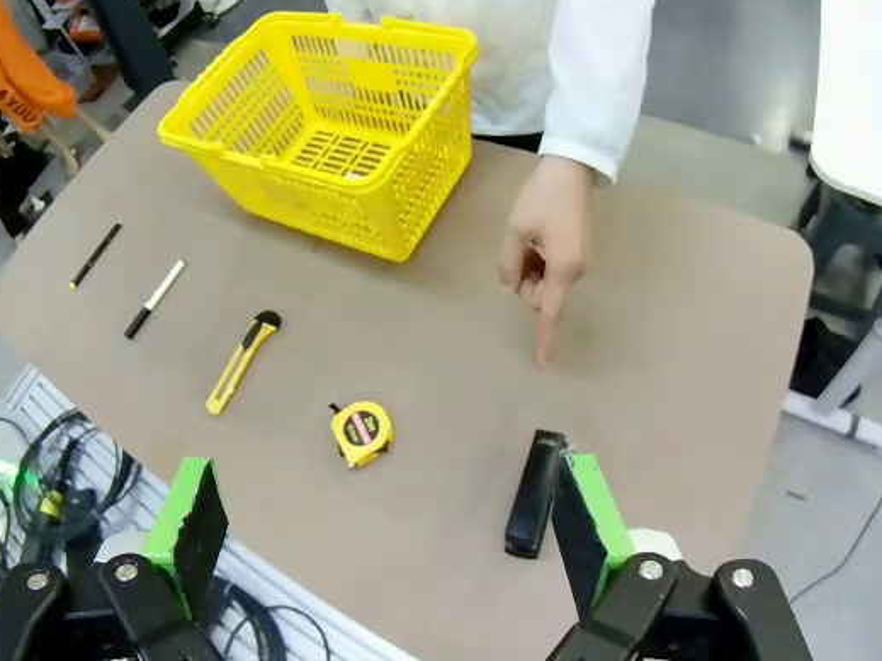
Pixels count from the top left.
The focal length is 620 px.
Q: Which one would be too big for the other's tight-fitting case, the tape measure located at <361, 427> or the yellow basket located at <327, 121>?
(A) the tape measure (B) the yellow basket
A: (B)
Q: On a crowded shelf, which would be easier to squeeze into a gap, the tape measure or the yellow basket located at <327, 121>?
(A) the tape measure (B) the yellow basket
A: (A)
